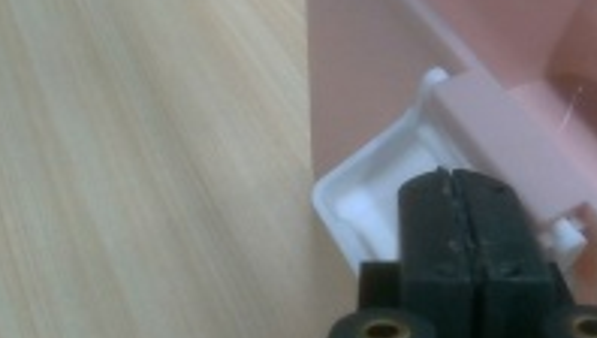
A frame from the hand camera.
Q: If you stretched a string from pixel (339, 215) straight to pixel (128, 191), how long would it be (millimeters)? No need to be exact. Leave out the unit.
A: 149
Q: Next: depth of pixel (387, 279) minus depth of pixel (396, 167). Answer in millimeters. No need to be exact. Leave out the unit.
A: -46
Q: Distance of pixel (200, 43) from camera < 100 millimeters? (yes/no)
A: No.
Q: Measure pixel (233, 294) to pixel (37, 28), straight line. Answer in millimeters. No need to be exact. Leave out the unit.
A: 166
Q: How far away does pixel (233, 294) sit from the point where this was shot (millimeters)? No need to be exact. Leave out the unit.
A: 232
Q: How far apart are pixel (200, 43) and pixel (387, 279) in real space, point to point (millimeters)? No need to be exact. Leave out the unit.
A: 245
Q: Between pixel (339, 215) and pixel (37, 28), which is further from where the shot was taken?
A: pixel (37, 28)
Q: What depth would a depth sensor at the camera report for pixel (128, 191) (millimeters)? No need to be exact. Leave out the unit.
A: 260
